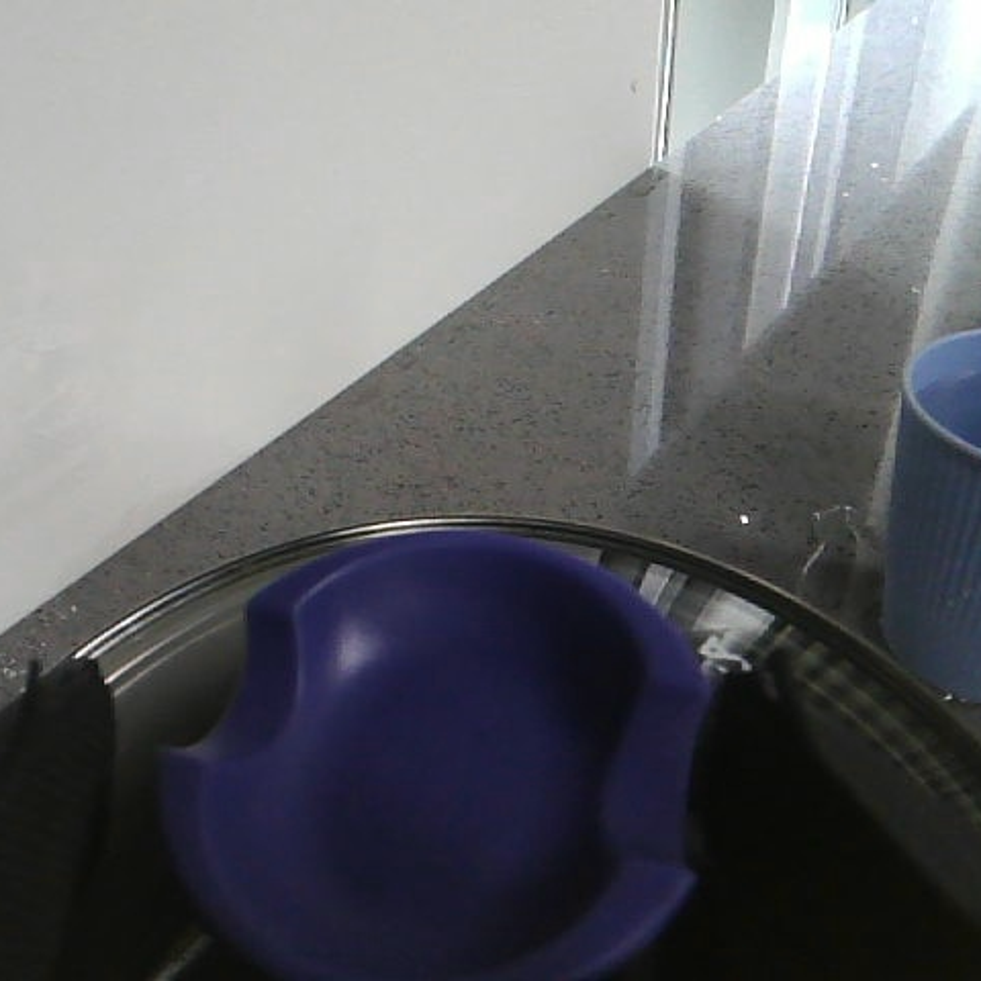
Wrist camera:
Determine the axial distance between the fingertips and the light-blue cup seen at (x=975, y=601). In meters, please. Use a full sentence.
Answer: Projected onto the approach axis, the distance from the fingertips to the light-blue cup seen at (x=975, y=601) comes to 0.181 meters.
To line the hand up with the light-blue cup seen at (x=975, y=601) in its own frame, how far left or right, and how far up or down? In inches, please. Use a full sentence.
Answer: In the gripper frame, pointing the fingers straight at the light-blue cup seen at (x=975, y=601) calls for a shift of 7.0 inches right and 3.3 inches down.
